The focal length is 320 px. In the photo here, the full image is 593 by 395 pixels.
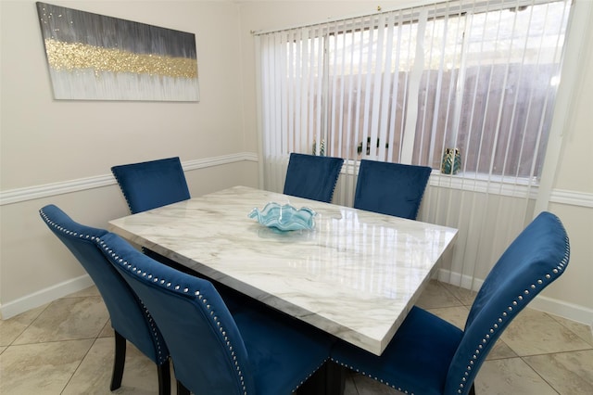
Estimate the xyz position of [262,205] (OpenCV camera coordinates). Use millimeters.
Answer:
(-220, 51, 2100)

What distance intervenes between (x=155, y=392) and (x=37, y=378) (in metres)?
0.65

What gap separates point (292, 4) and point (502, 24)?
175cm

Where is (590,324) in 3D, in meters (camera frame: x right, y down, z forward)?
(1.90, 0.82, 2.09)

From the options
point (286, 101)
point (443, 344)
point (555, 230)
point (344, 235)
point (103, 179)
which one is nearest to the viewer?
point (555, 230)

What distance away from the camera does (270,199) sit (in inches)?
88.0

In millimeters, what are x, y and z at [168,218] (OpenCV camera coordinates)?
(-744, 121, 1872)

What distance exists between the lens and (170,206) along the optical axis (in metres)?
2.11

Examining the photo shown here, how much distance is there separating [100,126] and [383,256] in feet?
7.48

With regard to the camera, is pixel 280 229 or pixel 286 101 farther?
pixel 286 101

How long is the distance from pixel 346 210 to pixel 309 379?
0.99 m

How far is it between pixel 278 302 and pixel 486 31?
216cm

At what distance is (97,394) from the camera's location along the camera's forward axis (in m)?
1.58

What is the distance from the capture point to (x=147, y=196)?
2.20m

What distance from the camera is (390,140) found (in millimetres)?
2607

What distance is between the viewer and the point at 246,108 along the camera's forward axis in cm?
357

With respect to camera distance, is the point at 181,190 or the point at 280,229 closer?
the point at 280,229

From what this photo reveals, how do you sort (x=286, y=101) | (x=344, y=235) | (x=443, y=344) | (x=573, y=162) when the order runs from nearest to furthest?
(x=443, y=344), (x=344, y=235), (x=573, y=162), (x=286, y=101)

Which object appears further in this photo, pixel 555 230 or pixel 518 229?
pixel 518 229

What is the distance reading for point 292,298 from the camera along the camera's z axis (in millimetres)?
1088

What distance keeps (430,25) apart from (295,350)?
228cm

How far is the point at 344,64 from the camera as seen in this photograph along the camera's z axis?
2709mm

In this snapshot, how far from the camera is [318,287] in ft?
3.77
